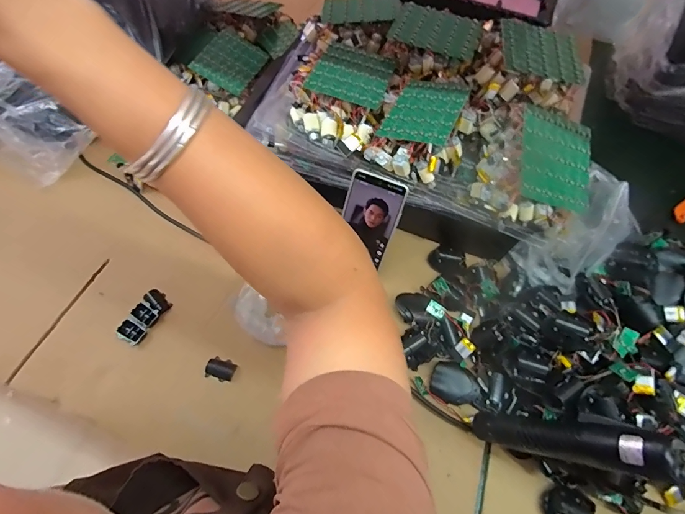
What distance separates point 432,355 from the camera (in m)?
0.49

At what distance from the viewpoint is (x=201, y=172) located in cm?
21.4

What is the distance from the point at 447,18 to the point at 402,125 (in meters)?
0.26

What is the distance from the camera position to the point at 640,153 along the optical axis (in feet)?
2.63

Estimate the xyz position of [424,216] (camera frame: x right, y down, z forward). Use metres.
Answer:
(0.143, -0.071, 0.643)

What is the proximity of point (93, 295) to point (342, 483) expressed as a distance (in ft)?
1.68

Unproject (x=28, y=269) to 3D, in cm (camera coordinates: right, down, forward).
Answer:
(-52.5, 2.1, 61.5)

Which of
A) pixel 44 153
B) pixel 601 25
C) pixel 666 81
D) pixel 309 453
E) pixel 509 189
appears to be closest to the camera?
pixel 309 453

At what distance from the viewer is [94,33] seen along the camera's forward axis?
0.608 ft

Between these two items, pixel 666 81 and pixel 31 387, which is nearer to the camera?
pixel 31 387

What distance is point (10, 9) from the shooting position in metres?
0.17

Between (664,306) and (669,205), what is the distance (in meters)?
0.33

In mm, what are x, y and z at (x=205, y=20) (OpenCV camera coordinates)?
(-285, -490, 762)

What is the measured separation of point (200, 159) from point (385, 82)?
404 mm

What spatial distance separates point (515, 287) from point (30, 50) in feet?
1.90

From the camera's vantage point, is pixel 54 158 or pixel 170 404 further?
pixel 54 158

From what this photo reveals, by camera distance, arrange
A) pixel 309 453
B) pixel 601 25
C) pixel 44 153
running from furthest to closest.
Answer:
pixel 601 25
pixel 44 153
pixel 309 453

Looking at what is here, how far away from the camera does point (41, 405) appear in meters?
0.46

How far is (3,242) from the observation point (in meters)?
0.60

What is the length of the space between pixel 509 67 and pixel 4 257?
857mm

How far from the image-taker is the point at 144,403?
1.535 feet

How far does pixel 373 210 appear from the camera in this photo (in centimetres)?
51.9

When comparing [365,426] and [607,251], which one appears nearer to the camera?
[365,426]
